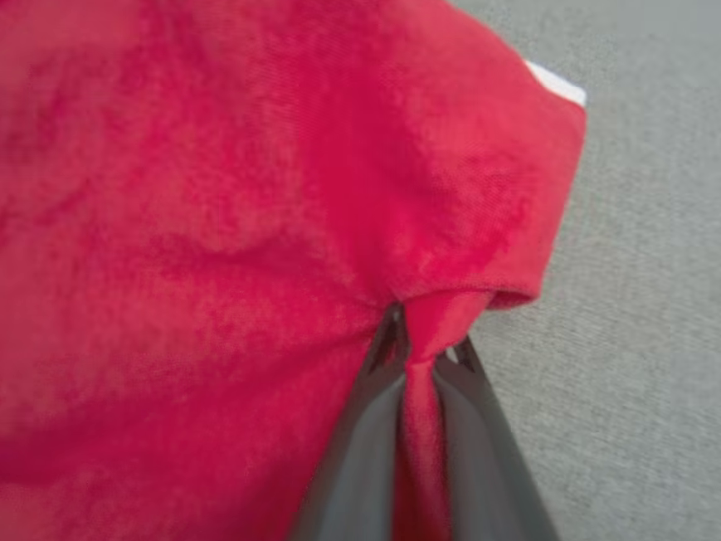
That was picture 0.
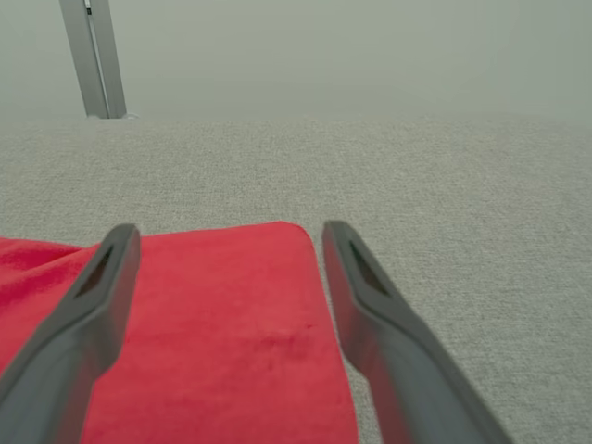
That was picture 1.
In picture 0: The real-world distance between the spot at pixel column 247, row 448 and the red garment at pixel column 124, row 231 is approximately 6.8 centimetres.
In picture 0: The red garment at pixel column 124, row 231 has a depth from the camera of 11.8 centimetres.
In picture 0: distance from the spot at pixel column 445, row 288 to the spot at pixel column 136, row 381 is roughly 8.1 centimetres
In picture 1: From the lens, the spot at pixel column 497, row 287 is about 26.8 centimetres away.
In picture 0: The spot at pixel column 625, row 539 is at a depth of 11.4 centimetres.
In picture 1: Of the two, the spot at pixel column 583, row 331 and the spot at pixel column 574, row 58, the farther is the spot at pixel column 574, row 58.
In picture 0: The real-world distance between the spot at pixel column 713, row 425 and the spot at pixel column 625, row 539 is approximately 5.3 centimetres.
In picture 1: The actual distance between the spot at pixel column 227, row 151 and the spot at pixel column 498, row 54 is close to 61.2 centimetres.
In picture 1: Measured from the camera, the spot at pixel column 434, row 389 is 7.2 centimetres away.
